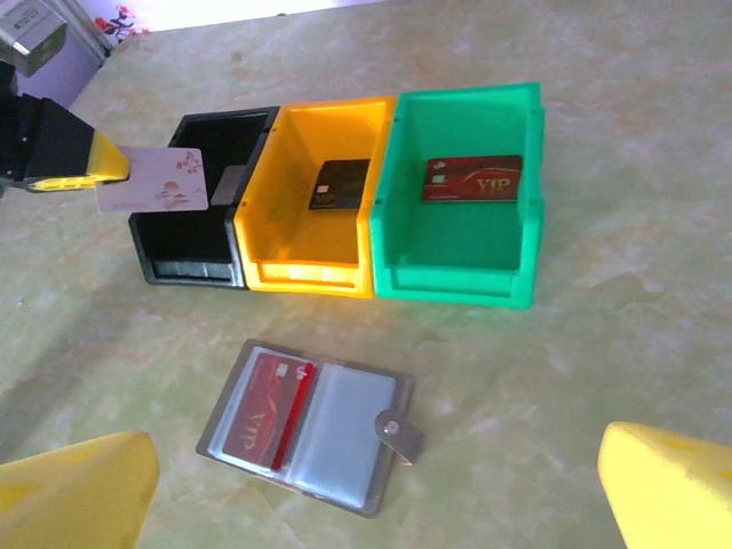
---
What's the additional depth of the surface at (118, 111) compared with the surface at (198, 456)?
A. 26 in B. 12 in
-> B.
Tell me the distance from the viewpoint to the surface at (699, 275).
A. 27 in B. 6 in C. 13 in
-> C.
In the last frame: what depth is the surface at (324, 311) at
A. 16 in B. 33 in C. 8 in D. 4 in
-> A.
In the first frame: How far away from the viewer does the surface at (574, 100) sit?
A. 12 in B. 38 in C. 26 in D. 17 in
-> D.
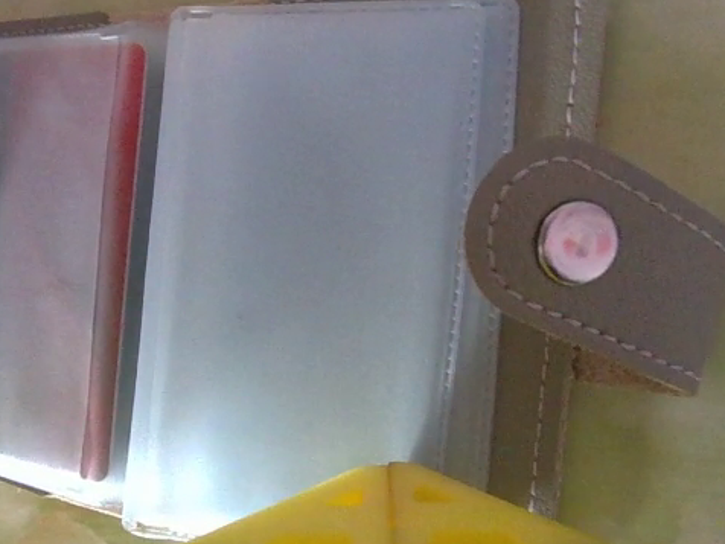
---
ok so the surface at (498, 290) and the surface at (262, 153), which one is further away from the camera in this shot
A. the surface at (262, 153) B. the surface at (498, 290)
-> A.
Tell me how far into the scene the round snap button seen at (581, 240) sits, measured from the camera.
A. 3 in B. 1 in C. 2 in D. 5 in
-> A.
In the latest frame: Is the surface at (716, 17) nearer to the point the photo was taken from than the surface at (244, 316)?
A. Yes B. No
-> A.
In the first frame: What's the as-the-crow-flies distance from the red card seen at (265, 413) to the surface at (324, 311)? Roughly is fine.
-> 4 in.
